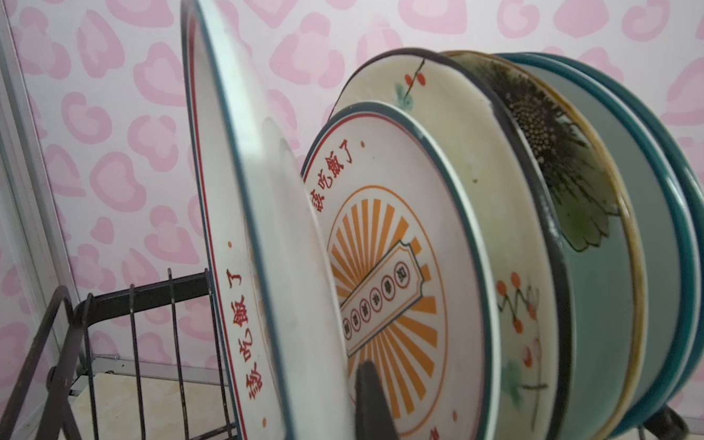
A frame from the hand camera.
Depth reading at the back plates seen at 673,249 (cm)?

It's about 13.4 cm away.

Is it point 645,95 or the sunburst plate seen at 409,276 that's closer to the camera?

It looks like the sunburst plate seen at 409,276 is nearer.

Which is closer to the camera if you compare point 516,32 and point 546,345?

That's point 546,345.

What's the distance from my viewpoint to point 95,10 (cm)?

It's roughly 33.8 cm from the lens.

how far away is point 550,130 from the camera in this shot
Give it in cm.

Its depth is about 13.9 cm.

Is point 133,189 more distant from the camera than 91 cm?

no

